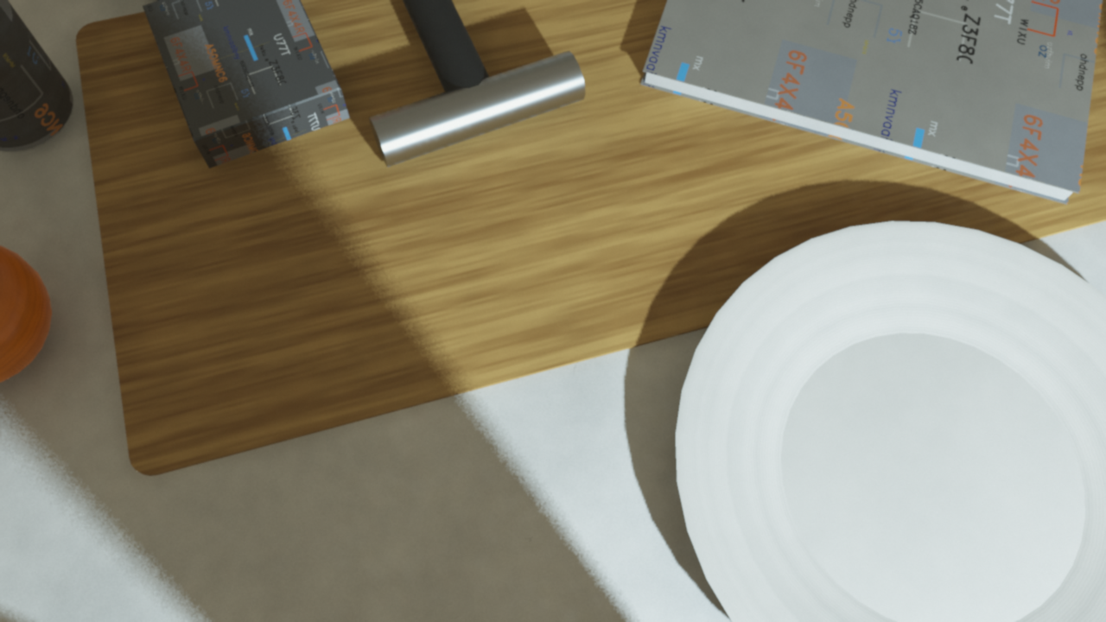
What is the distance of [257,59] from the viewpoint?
49.1cm

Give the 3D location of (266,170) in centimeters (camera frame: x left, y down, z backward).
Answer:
(14.8, -7.3, -49.6)

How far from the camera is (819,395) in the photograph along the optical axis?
0.456m

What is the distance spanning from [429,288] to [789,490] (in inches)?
7.70

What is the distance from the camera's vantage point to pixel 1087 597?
42.0 centimetres

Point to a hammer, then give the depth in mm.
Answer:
(469, 90), 488 mm

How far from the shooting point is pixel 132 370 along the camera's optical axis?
45.2 centimetres

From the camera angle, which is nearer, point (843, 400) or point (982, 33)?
point (843, 400)

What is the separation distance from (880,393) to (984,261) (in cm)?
8.5

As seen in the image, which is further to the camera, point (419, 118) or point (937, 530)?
point (419, 118)

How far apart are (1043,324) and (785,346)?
0.416 feet

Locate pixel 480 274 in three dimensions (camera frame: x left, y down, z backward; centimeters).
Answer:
(3.6, -1.8, -47.7)

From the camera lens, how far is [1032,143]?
0.502 meters

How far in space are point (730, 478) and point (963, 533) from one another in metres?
0.109

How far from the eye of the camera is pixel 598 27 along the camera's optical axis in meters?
0.538

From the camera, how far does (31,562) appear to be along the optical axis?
1.376ft

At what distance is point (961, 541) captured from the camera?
431 mm
